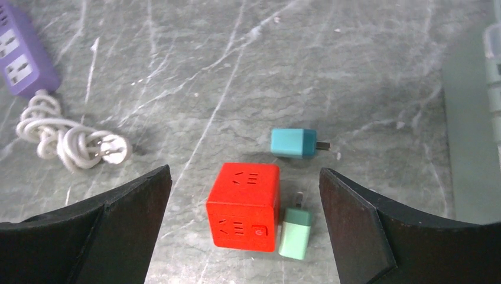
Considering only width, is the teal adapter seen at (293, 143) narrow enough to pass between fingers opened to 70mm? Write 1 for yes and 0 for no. 1
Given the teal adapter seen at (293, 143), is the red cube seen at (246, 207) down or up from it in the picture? Down
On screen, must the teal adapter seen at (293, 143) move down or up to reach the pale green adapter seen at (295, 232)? Down
